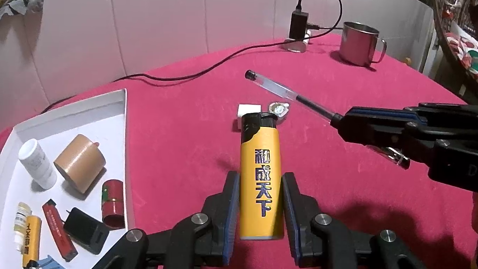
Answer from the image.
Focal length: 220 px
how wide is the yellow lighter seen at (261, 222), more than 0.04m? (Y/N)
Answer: N.
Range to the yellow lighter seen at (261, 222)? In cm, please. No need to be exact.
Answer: Roughly 10cm from the viewpoint.
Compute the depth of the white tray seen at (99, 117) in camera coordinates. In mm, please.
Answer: Maybe 271mm.
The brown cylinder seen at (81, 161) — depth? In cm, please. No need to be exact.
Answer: Around 16cm.
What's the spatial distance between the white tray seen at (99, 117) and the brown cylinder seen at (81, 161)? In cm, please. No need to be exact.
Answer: It comes to 14cm.
